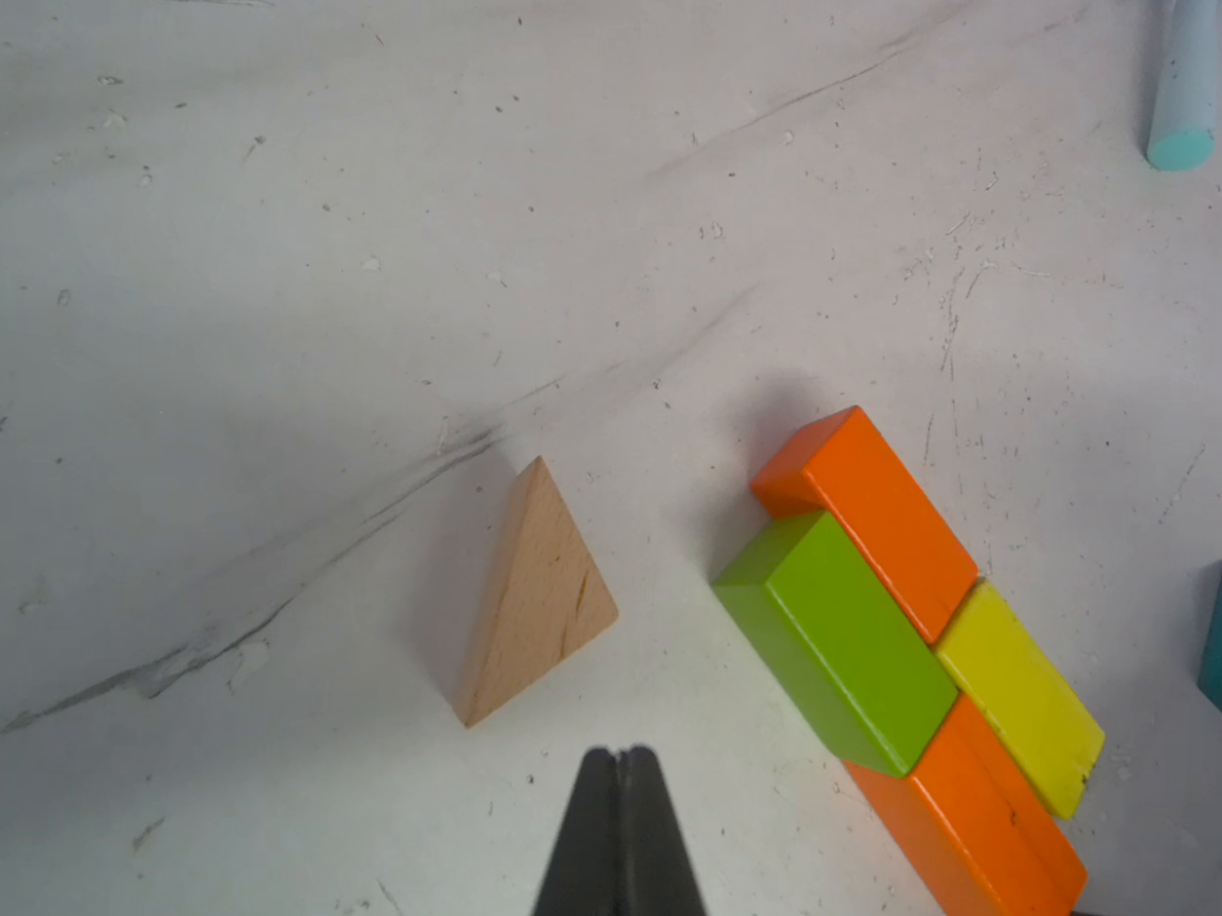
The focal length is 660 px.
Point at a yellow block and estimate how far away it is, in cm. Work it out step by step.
Position in the image: (1052, 737)
Edge pixels: (956, 612), (1085, 783)
Size in pixels = √((1085 − 956)² + (783 − 612)²) = 214 px
Real size ≈ 6.0 cm
Distance = focal length × real size / size in pixels = 660 × 6.0 / 214 = 18.5 cm
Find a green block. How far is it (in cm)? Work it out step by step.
Position in the image: (806, 599)
Edge pixels: (784, 688), (898, 606)
Size in pixels = √((898 − 784)² + (688 − 606)²) = 140 px
Real size ≈ 3.8 cm
Distance = focal length × real size / size in pixels = 660 × 3.8 / 140 = 17.9 cm
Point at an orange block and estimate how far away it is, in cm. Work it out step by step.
Position in the image: (974, 830)
Edge pixels: (922, 879), (1039, 801)
Size in pixels = √((1039 − 922)² + (879 − 801)²) = 141 px
Real size ≈ 3.9 cm
Distance = focal length × real size / size in pixels = 660 × 3.9 / 141 = 18.3 cm
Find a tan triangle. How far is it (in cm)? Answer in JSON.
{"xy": [546, 607], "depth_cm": 14.8}
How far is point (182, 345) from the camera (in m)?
0.161
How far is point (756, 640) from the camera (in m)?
0.189
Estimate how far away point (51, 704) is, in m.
0.137
